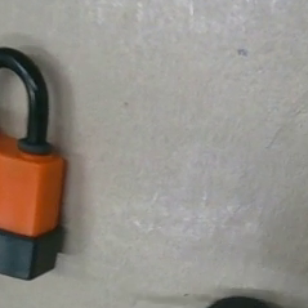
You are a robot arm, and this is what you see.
- How long would a straight line from the spot at 148,36 to the spot at 230,93 be?
[a] 0.007 m
[b] 0.014 m
[c] 0.030 m
- c
- For the log: distance between the spot at 24,301 and the spot at 249,125?
[a] 0.120 m
[b] 0.171 m
- a
- How far does the spot at 24,301 lie from the point of view of this shot?
[a] 1.560 m
[b] 0.818 m
[c] 0.225 m
[d] 0.429 m
- c
- Tell me which of the spot at 249,125 and the spot at 110,249 is more distant from the lens.
[a] the spot at 110,249
[b] the spot at 249,125
- a
- distance from camera to the spot at 236,172?
[a] 0.168 m
[b] 0.325 m
- a
- What's the camera's distance to the spot at 148,36?
[a] 0.173 m
[b] 0.292 m
[c] 0.061 m
[d] 0.102 m
- a
- Give the depth of the spot at 18,193 relative to the camera.
[a] 0.395 m
[b] 0.187 m
- b
